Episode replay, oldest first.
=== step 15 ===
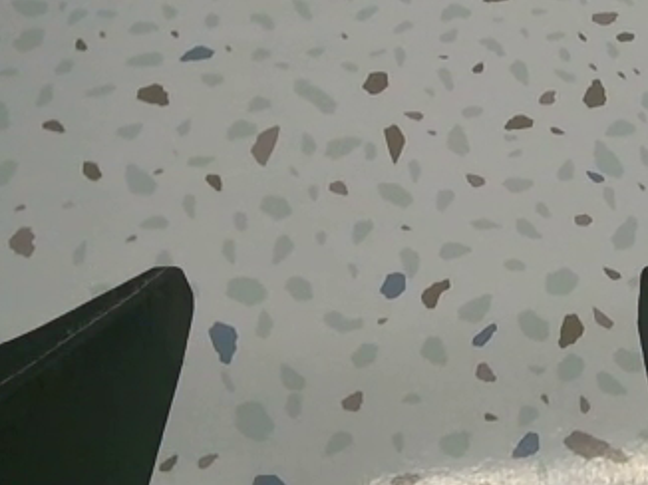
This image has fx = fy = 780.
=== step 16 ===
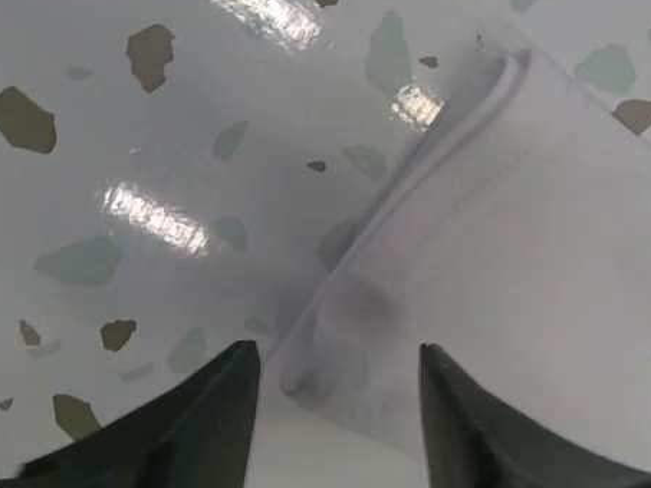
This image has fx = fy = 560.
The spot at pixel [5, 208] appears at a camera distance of 0.16 m.
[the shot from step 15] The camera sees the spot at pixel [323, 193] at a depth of 0.44 m.
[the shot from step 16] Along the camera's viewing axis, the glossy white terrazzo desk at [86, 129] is 0.16 m out.
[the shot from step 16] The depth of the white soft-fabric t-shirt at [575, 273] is 0.17 m.
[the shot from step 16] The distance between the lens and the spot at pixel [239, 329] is 0.17 m.
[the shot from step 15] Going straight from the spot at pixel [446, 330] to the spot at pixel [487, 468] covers 0.07 m.
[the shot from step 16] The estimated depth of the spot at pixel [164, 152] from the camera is 0.16 m.
